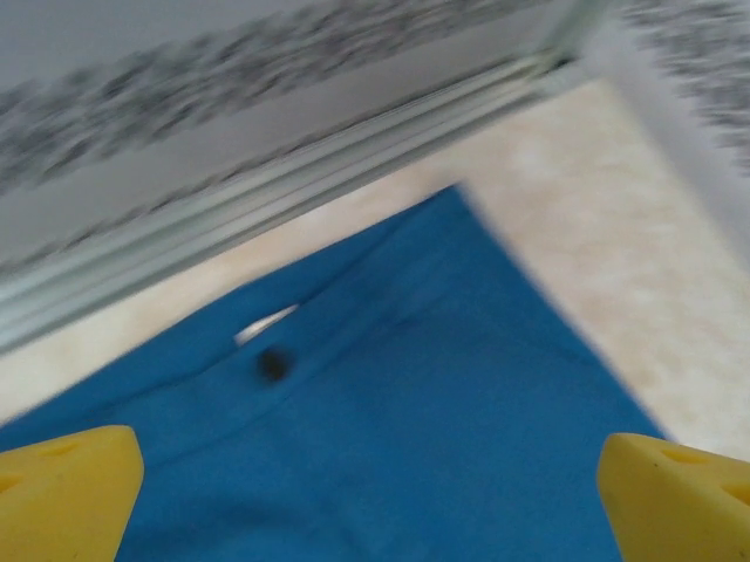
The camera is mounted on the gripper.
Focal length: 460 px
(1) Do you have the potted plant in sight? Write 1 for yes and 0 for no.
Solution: 0
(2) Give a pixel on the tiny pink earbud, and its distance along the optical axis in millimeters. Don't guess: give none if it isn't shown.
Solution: none
